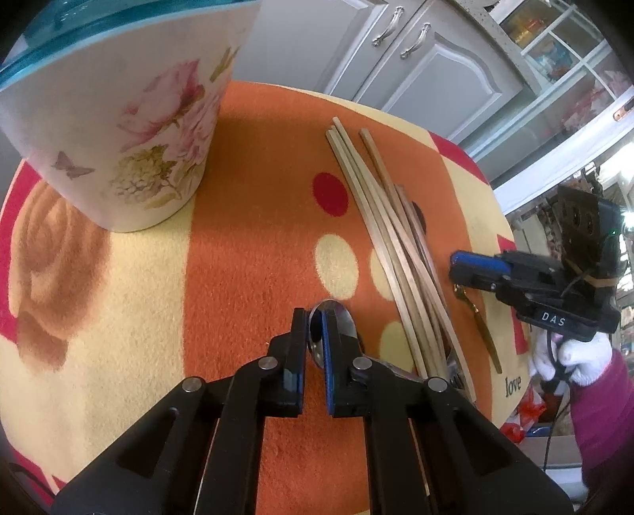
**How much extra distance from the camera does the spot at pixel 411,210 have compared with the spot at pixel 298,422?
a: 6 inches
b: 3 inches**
b: 3 inches

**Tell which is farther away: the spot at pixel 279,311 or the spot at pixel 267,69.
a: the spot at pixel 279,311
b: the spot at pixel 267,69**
b: the spot at pixel 267,69

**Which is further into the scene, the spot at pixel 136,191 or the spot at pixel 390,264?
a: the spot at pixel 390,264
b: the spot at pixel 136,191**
a: the spot at pixel 390,264

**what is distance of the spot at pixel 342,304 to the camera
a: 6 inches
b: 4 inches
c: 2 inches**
a: 6 inches

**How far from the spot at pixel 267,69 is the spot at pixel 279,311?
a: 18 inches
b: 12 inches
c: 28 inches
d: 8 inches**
a: 18 inches

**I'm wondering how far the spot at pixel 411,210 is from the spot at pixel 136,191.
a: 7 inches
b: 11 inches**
a: 7 inches

